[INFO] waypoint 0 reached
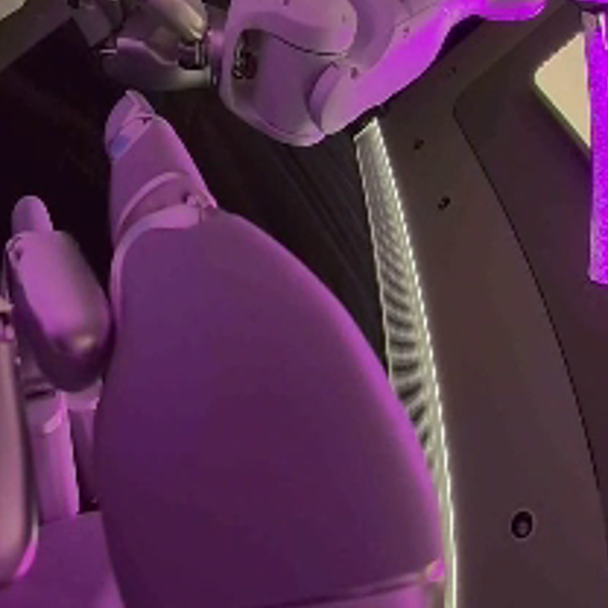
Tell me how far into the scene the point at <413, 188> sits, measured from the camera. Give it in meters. Approx. 2.52 metres
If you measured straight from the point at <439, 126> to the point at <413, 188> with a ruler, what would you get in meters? Approx. 0.44 metres
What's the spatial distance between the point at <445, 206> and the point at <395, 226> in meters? Approx. 0.32 metres
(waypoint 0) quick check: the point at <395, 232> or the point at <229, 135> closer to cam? The point at <229, 135>
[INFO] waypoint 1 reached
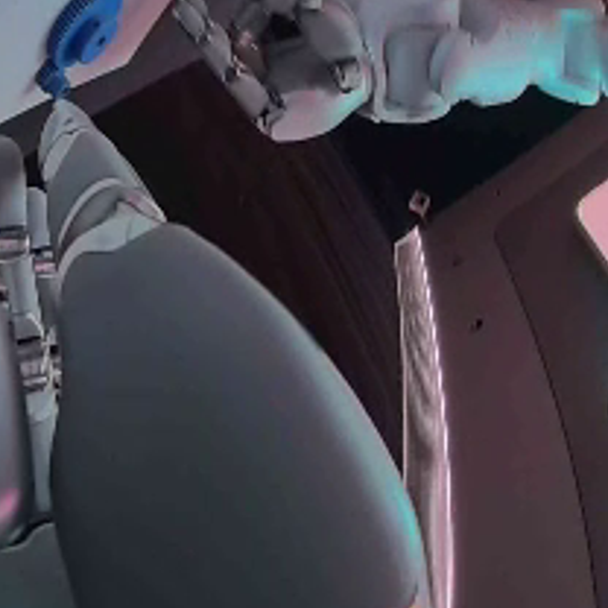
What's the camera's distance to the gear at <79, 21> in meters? Approx. 0.18 metres
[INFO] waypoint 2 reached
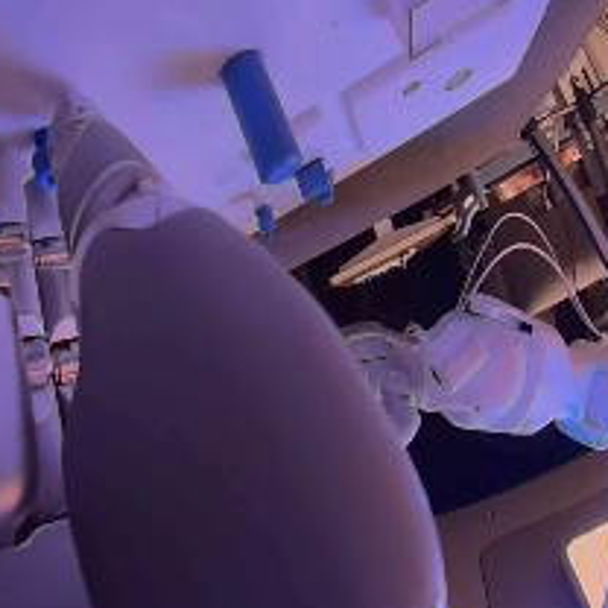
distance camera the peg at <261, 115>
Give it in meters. Approx. 0.13 metres
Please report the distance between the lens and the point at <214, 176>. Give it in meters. Approx. 0.24 metres
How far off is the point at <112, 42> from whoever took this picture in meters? Approx. 0.10 metres
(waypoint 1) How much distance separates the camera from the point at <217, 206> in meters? Approx. 1.18 metres
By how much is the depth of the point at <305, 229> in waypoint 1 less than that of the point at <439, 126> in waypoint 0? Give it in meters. 0.87 metres
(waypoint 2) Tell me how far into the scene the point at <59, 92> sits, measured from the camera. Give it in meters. Approx. 0.10 metres
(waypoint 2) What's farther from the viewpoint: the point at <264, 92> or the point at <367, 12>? The point at <367, 12>
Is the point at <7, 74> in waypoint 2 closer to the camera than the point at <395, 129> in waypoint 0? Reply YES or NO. YES
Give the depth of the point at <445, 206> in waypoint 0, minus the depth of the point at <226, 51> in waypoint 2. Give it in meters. 2.16 metres
